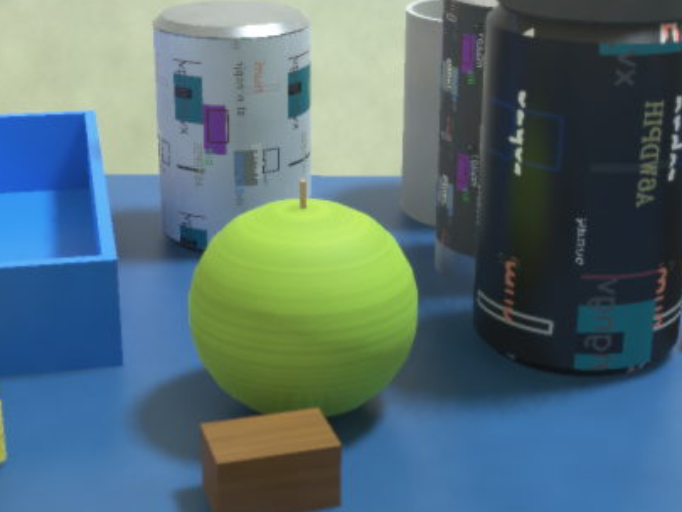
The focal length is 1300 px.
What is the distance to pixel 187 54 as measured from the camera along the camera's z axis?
23.26 inches

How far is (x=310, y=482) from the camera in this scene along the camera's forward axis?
0.41m

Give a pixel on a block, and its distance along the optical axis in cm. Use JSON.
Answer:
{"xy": [270, 465], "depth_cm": 40.6}

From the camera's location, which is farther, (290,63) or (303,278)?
(290,63)

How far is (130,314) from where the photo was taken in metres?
0.56

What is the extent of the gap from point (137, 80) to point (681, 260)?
26.24 inches

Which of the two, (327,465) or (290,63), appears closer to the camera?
(327,465)

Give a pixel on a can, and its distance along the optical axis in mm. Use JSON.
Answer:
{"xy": [229, 113], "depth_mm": 596}

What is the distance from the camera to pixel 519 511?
417mm

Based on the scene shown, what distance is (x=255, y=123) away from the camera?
600 mm

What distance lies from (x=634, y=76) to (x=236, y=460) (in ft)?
0.64

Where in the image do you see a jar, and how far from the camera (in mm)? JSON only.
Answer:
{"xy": [588, 159], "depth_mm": 470}

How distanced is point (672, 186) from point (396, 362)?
12.4cm

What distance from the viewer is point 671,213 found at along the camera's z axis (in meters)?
0.49

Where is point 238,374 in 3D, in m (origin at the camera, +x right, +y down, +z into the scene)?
(-0.035, 0.040, 0.445)

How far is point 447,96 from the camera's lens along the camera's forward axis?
1.889ft

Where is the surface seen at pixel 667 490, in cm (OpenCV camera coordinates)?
(10.8, 7.8, 42.8)

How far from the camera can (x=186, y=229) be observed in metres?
0.62

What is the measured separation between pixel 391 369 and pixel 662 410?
106 mm
